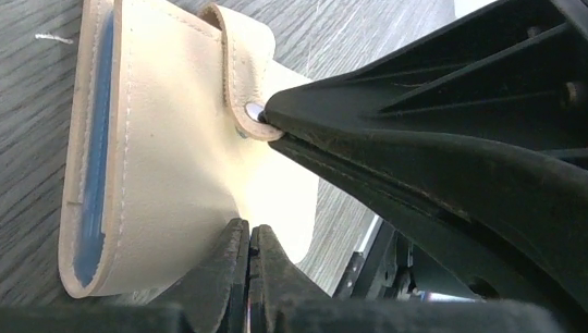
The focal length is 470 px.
<question>How far back from the lens is the point at x=134, y=184?</question>
<answer>Roughly 11.0 cm.</answer>
<question>How far back from the lens is the point at x=303, y=128?</question>
<answer>Roughly 12.8 cm.</answer>
<question>How far back from the lens is the point at x=404, y=305?</question>
<answer>Roughly 3.5 cm.</answer>
<question>How far back from the lens is the point at x=577, y=170?</question>
<answer>Roughly 7.1 cm.</answer>
<question>How far back from the lens is the point at x=219, y=13?</question>
<answer>Roughly 14.0 cm.</answer>
<question>How far back from the lens is the point at x=504, y=172?</question>
<answer>Roughly 8.0 cm.</answer>
<question>Give the 3D distance separating the point at x=504, y=172 and the point at x=577, y=170.</question>
<answer>Roughly 1.1 cm.</answer>
<question>Tell me if the point at x=181, y=269 is nearer to the camera than 20 cm.</question>
<answer>Yep.</answer>
